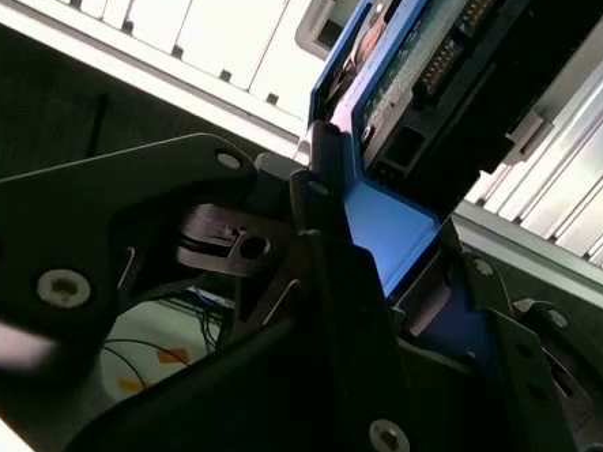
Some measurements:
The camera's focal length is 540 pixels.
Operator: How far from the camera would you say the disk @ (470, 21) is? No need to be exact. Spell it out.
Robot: eleven centimetres
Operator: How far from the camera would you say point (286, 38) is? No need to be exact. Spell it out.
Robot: forty centimetres
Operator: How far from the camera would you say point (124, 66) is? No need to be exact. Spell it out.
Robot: forty-two centimetres
